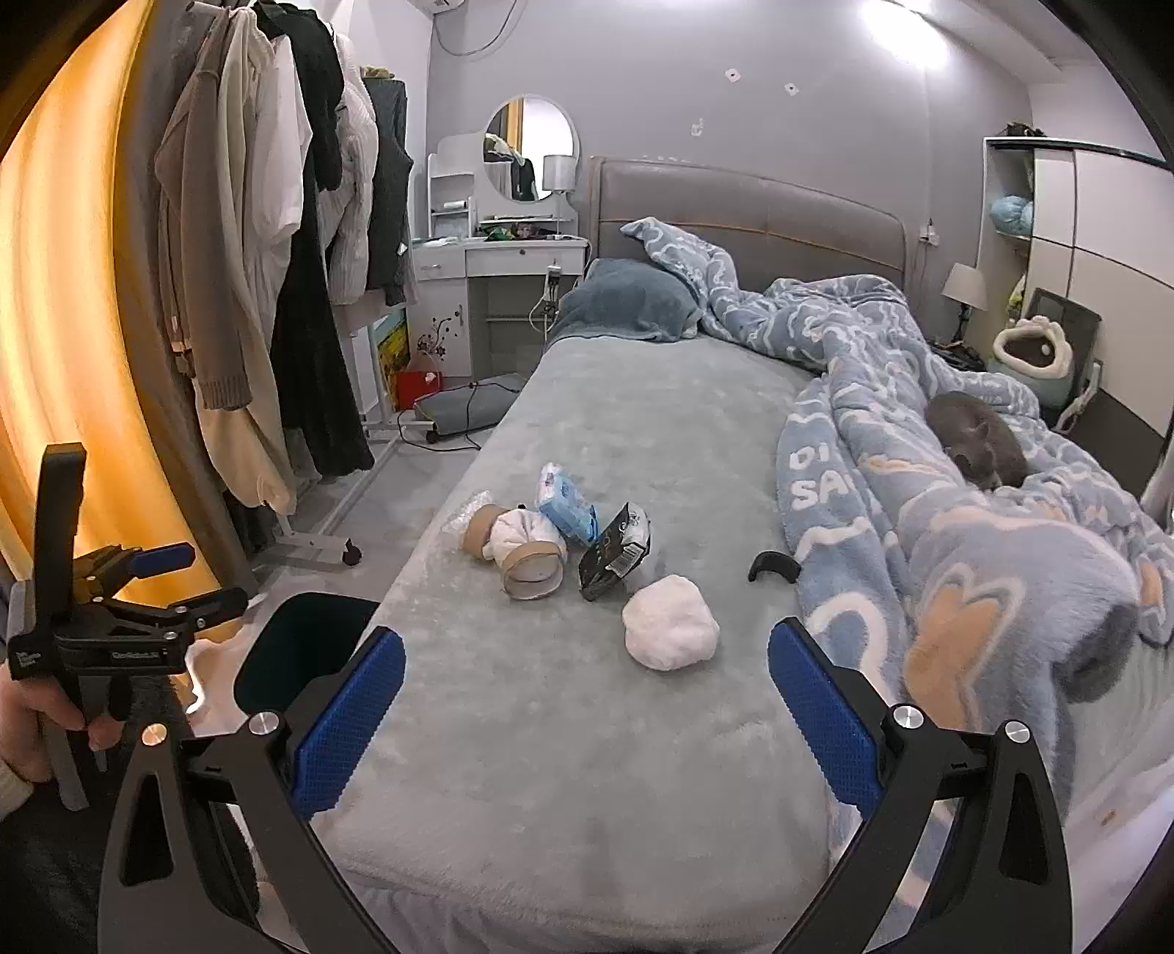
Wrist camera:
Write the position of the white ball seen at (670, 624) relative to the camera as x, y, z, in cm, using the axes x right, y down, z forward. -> [5.8, 8.9, 29.7]
